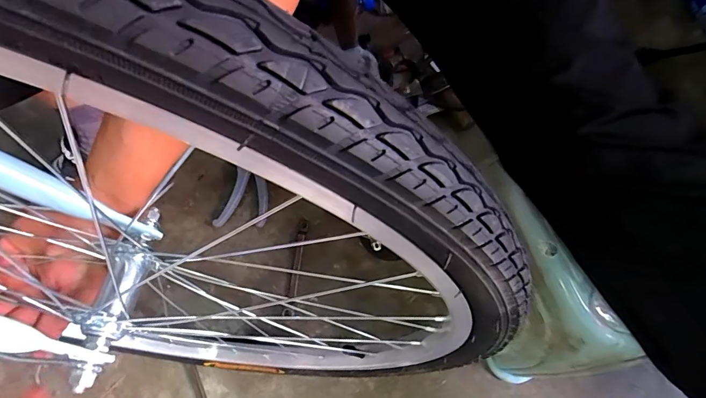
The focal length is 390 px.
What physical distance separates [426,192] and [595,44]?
0.257 m

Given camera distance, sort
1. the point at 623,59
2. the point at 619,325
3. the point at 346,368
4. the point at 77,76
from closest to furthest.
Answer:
the point at 77,76, the point at 623,59, the point at 619,325, the point at 346,368

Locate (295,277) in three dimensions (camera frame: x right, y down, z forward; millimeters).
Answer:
(-83, 113, 567)

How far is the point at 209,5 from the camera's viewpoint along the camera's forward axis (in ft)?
0.270

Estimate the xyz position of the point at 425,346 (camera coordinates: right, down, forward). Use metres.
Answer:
(0.062, 0.126, 0.336)

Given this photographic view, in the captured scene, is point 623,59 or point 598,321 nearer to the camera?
point 623,59

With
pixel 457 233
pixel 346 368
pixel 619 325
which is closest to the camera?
pixel 457 233

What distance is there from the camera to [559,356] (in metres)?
0.380

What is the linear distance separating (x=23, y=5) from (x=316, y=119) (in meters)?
0.059

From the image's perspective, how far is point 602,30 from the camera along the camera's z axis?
0.941 feet

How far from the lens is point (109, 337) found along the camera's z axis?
282 millimetres

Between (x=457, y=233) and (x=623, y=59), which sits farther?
(x=623, y=59)

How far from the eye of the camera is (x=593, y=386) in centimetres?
52.7

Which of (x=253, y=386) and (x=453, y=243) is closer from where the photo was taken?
(x=453, y=243)

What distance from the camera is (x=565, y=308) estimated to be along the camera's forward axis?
36.0 centimetres

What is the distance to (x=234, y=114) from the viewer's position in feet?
0.299

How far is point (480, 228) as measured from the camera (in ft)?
0.442

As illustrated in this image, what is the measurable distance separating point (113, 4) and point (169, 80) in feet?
0.053

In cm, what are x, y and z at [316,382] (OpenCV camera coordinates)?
(-5.0, 25.0, 53.8)

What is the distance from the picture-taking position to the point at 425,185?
0.373 feet

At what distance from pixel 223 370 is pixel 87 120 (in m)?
0.383

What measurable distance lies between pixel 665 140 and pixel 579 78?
7.6cm

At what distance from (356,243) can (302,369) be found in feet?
0.621
